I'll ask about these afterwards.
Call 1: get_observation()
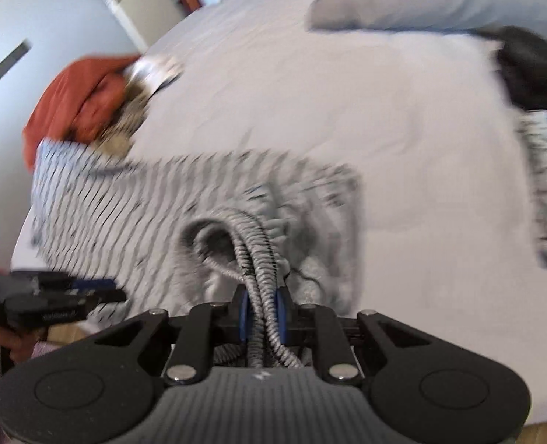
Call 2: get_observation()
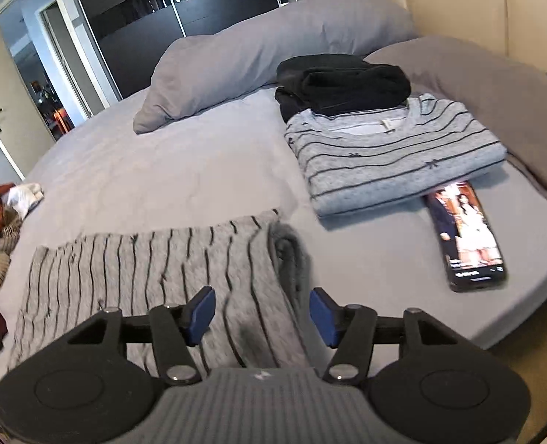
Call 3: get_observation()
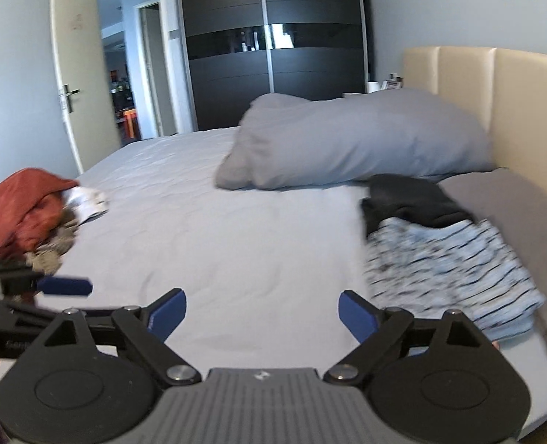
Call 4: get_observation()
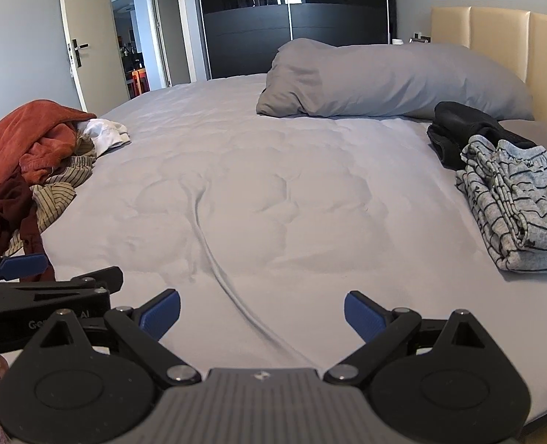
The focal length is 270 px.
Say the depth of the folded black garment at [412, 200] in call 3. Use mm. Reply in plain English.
It's 523 mm away.

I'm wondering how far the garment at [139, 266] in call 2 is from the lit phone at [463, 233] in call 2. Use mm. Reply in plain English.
About 373 mm.

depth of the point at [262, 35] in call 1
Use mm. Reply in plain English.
It's 662 mm away.

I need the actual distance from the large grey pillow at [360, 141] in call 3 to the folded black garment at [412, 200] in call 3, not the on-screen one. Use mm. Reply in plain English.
Roughly 328 mm in a straight line.

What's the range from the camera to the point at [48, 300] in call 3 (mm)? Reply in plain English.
It's 446 mm away.

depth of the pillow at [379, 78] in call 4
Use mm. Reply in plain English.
657 mm or so.

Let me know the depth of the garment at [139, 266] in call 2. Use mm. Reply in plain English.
It's 300 mm away.

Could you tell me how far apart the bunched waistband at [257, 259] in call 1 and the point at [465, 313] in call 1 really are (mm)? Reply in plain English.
That's roughly 223 mm.

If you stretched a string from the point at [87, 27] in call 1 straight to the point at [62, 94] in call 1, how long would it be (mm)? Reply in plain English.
About 1514 mm.

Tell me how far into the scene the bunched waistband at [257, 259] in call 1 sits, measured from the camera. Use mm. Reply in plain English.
The depth is 127 mm.

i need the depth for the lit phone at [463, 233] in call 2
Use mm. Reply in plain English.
Looks like 253 mm.

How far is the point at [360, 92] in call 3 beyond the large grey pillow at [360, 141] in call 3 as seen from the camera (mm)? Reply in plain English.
1544 mm.

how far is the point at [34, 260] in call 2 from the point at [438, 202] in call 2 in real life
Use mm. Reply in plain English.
They're about 598 mm apart.

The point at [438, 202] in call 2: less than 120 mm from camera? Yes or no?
No.

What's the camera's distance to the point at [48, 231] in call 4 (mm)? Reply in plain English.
It's roughly 376 mm from the lens.

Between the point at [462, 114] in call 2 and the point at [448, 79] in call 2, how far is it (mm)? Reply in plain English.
approx 204 mm

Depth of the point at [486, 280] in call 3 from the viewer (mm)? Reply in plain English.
I'd estimate 347 mm.

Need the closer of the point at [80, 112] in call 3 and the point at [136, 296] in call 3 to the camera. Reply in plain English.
The point at [136, 296] in call 3 is closest.

